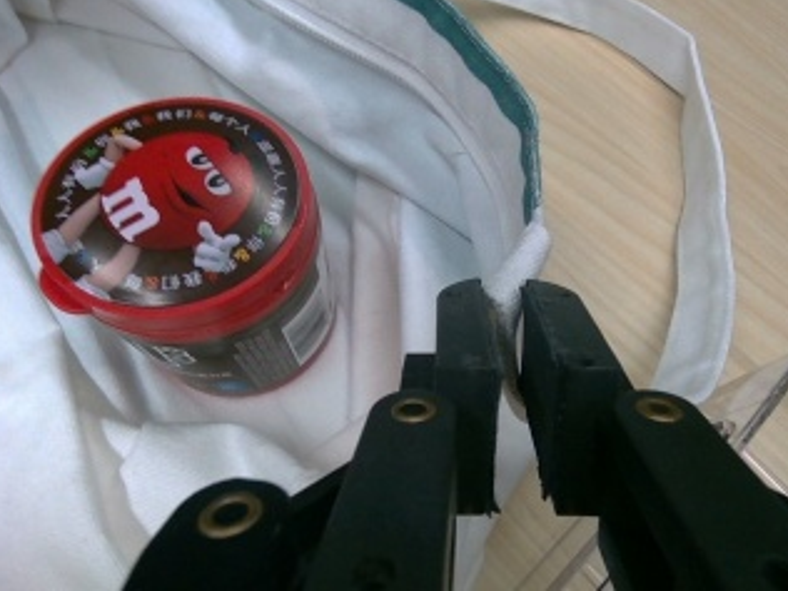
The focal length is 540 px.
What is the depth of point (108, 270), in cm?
12.1
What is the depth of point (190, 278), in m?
0.122
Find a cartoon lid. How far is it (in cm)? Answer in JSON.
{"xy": [168, 200], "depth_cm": 12.8}
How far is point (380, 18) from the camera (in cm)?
16.8
